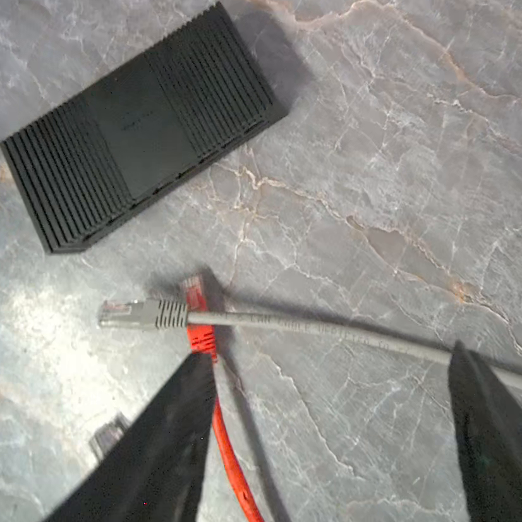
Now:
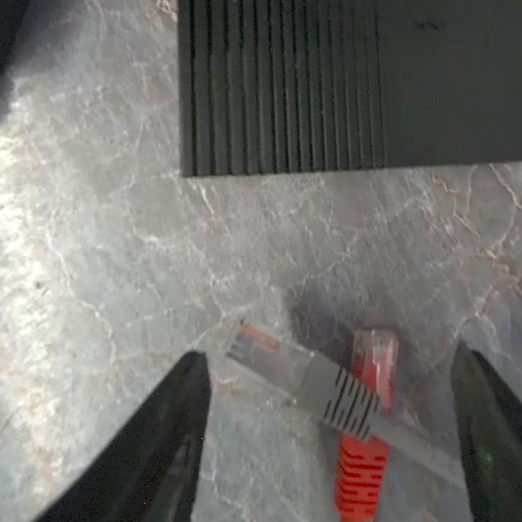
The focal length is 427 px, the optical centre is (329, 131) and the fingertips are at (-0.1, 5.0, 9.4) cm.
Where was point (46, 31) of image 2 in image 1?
out of view
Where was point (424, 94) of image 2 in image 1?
[138, 157]
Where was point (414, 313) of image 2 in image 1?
[210, 258]
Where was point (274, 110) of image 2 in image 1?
[77, 203]
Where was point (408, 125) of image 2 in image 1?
[137, 175]
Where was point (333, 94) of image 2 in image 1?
[98, 182]
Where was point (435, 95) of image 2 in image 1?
[143, 155]
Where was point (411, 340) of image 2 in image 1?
[214, 272]
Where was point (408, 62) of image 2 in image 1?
[125, 148]
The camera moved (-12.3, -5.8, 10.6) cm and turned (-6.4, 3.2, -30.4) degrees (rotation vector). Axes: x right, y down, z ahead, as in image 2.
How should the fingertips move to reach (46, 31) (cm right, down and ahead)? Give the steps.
In image 1: out of view, so can't triangulate
Depth ≈ 13.0 cm
Right of the camera ≈ -8.7 cm
Down from the camera ≈ -2.9 cm
Offset = (right, down, depth) - fingertips = (-8.7, -2.9, 13.0) - (-0.1, 5.0, 9.4) = (-8.6, -7.9, 3.6) cm
If I closed now, would that point be between the fingertips? no
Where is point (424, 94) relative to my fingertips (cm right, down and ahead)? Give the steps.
In image 1: (138, 157)
Lens distortion: small
Corrected for the turn = (138, 157) rotated by (6.4, -3.2, 30.4) degrees = (133, 1)
Disparity in x = 133 - 424 = -291 px
Pixels from centre = 133 - 329 = -196 px
Depth = (focal length * move right - pixels from centre * move ahead) / disparity = (427 * (-12.3) - (-196) * 10.6) / (-291) = (-5252.1 - (-2077.6)) / (-291) = -3174.5 / (-291) = 10.9 cm
Right of the camera = (x - centre x) * depth / focal length = (424 - 329) * 10.9 / 427 = 2.4 cm
Down from the camera = (y - centre y) * depth / focal length = (94 - 131) * 10.9 / 427 = -0.9 cm
Offset = (right, down, depth) - fingertips = (2.4, -0.9, 10.9) - (-0.1, 5.0, 9.4) = (2.5, -5.9, 1.5) cm
If I closed now, would that point be between the fingertips? no
